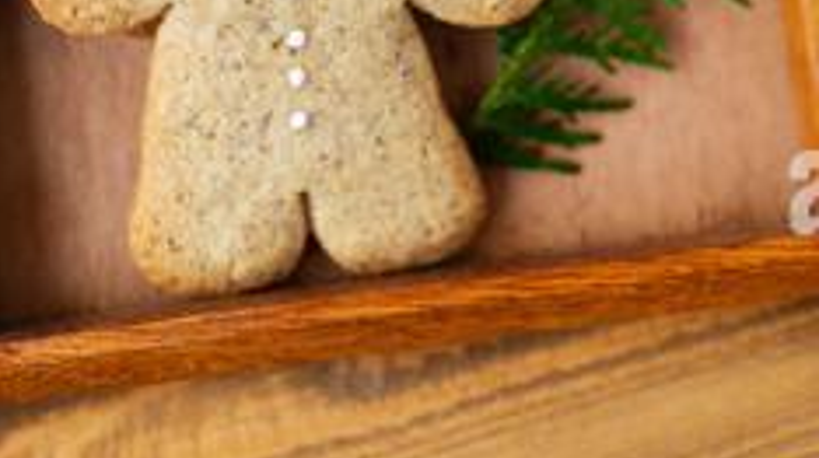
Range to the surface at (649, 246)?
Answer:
Approximately 0.541 m.
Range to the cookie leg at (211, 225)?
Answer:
Approximately 0.522 m.
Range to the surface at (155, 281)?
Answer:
Approximately 0.526 m.
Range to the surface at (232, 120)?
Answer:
Approximately 0.521 m.
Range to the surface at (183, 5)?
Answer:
Approximately 0.519 m.
